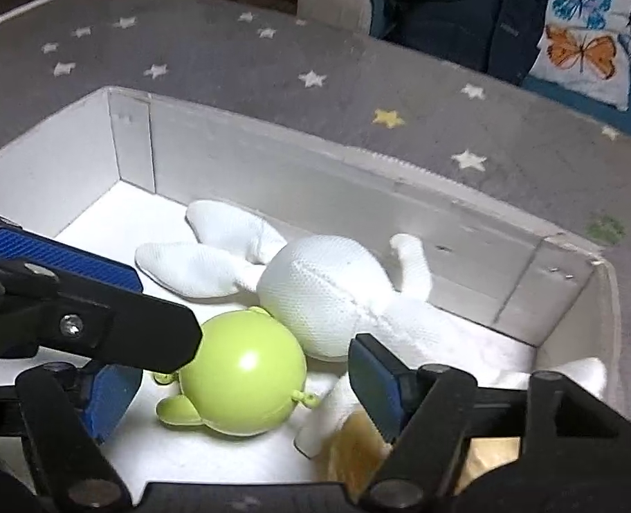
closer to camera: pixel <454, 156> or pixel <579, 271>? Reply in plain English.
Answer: pixel <579, 271>
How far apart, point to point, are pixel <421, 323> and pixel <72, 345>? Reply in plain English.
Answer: 0.126 m
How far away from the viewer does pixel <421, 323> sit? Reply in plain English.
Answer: It's 0.189 m away.
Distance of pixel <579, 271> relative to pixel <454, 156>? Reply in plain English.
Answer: About 0.175 m, straight-line.
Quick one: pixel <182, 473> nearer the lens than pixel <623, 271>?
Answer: yep
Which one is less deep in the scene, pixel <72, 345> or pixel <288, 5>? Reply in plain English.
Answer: It looks like pixel <72, 345> is nearer.
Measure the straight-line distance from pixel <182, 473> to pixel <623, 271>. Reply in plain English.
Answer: Just about 0.286 m.
